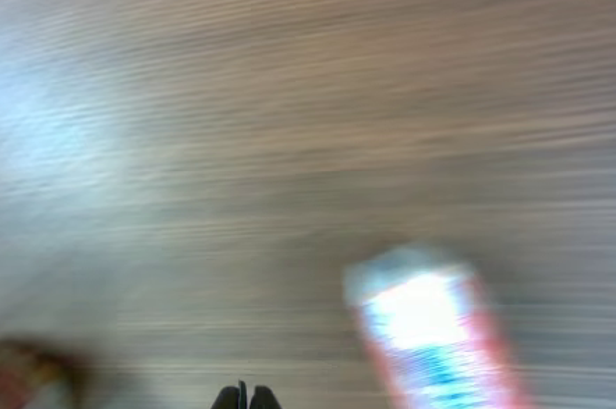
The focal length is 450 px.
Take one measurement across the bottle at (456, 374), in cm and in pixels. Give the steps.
Actual span ≈ 4.9 cm
Edge pixels: (392, 402), (508, 353)
Apparent span = √((508 - 392)² + (402 - 353)²) = 126 px
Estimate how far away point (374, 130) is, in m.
0.17
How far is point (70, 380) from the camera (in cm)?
21.5
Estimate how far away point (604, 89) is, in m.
0.15
